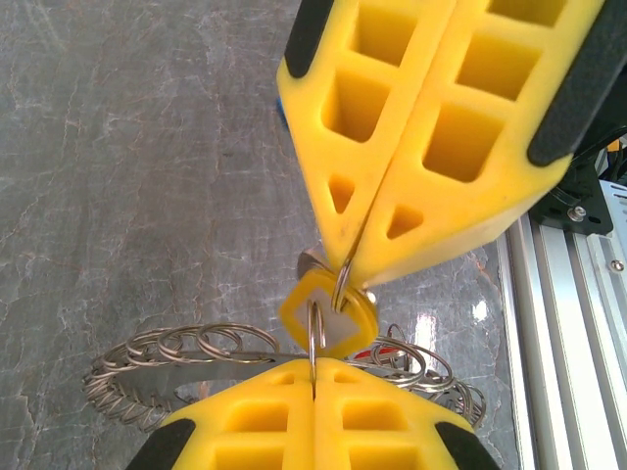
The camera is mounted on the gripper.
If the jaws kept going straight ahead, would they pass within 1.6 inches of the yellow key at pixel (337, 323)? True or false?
True
